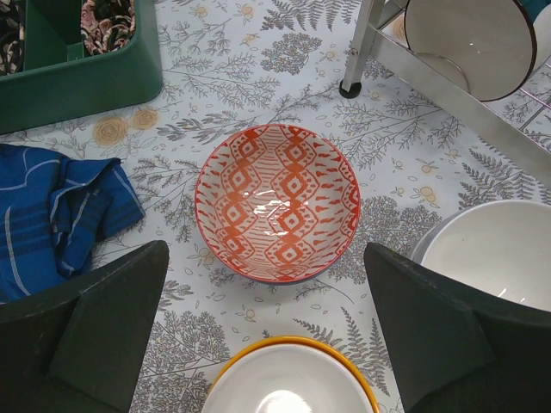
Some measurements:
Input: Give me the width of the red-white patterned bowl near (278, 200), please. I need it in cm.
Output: 11.6cm.
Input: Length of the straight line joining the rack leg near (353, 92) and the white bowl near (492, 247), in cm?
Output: 20.0cm.
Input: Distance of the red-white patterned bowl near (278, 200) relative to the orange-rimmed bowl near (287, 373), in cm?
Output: 13.6cm.
